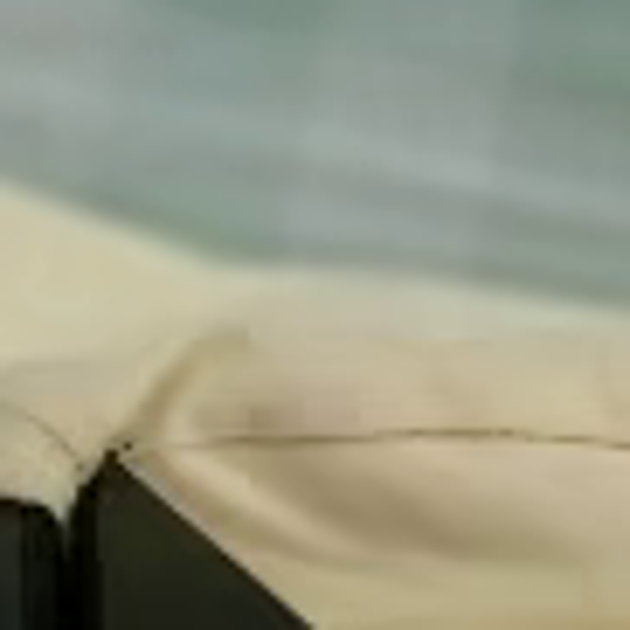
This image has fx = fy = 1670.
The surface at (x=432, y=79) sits 32.5 centimetres from the camera.
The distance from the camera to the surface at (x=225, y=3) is 31.0 centimetres.
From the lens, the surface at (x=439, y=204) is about 32.7 centimetres away.
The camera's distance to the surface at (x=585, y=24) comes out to 33.3 centimetres.
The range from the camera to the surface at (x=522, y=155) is 33.2 centimetres.
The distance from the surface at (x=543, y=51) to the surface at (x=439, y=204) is 3.6 centimetres.
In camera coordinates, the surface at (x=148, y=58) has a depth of 30.6 centimetres.
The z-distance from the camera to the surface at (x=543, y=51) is 33.1 centimetres.
